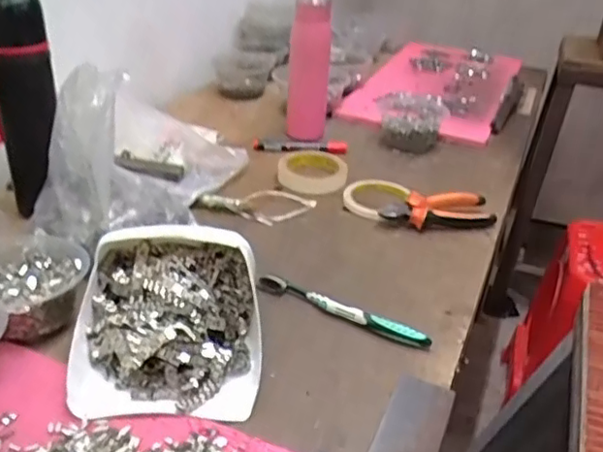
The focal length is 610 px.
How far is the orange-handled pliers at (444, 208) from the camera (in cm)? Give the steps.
Edge pixels: (377, 212), (496, 215)
True size across the line of sight ≈ 15.2 cm
Size in the image = √((496 - 377)² + (215 - 212)²) = 119 px
Distance = focal length · true size / size in the image = 610 · 15.2 / 119 = 77.9 cm
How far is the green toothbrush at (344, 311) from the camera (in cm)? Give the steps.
Edge pixels: (257, 280), (430, 345)
True size across the line of sight ≈ 18.4 cm
Size in the image = √((430 - 257)² + (345 - 280)²) = 185 px
Distance = focal length · true size / size in the image = 610 · 18.4 / 185 = 60.7 cm
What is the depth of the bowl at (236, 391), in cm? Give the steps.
Edge pixels: (163, 225), (163, 414)
True size across the line of sight ≈ 16.4 cm
Size in the image = 414 - 225 = 189 px
Distance = focal length · true size / size in the image = 610 · 16.4 / 189 = 52.9 cm
